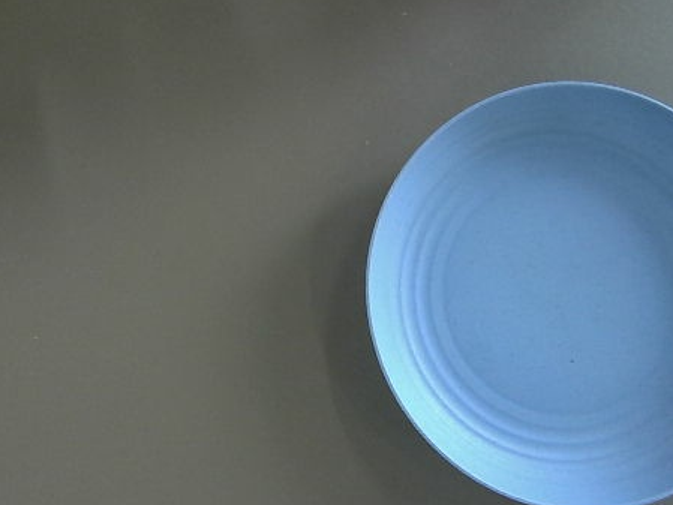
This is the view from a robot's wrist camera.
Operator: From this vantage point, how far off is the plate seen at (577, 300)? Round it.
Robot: 15 inches.
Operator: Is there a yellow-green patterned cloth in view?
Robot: No.
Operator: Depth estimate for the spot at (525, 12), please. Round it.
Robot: 16 inches.
